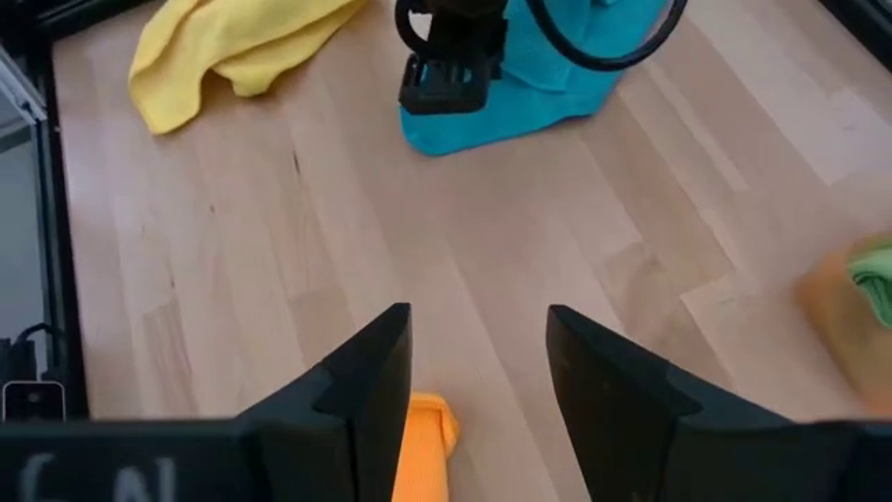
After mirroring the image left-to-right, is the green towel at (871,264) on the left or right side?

Left.

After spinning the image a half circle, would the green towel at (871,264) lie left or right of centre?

Left.

